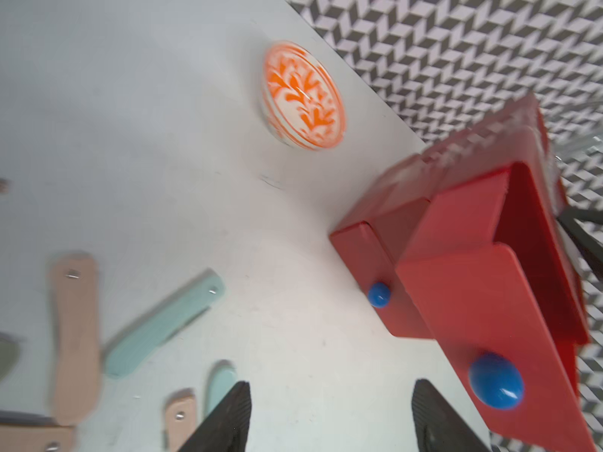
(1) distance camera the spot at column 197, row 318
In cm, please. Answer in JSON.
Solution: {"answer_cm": 22.8}
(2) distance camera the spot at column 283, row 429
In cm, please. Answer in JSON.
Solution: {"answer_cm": 25.0}
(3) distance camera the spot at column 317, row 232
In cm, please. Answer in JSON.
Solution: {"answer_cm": 34.4}
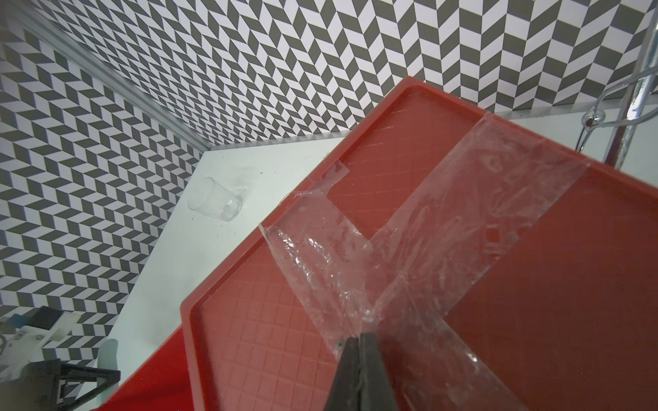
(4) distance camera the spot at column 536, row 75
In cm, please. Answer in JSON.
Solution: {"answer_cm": 31.8}
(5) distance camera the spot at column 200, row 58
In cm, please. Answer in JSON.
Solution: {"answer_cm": 47.5}
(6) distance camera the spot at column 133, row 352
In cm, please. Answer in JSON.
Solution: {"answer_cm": 54.6}
